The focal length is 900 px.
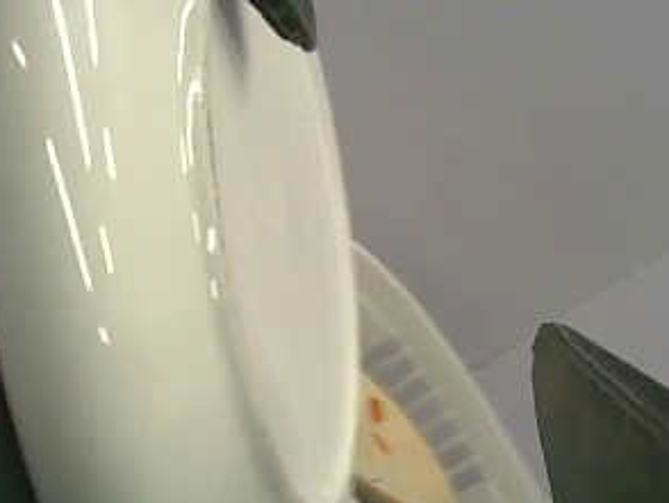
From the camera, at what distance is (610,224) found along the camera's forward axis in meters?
0.824

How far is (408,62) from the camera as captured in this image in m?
0.708

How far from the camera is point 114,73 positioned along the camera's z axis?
0.125 metres

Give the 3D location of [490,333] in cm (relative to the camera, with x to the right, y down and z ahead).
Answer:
(15.3, 8.0, 88.9)

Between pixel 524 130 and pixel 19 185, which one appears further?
pixel 524 130

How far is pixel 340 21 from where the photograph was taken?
680 millimetres

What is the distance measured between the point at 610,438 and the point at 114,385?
0.213ft

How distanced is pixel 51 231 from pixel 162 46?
0.034 m

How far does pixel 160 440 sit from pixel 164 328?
0.051 ft

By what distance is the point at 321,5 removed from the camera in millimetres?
670

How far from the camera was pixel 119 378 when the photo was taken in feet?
0.400

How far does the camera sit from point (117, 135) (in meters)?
0.124

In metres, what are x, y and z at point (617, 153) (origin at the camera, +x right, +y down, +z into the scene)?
(0.246, -0.085, 0.779)

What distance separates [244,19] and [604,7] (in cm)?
58.5

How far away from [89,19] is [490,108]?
0.645 metres

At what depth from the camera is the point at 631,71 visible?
734mm

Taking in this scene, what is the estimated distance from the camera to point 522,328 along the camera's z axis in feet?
2.918

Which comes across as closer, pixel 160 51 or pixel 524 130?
pixel 160 51

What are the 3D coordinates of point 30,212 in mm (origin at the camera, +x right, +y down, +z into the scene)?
(-41, -5, 118)

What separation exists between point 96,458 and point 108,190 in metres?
0.037
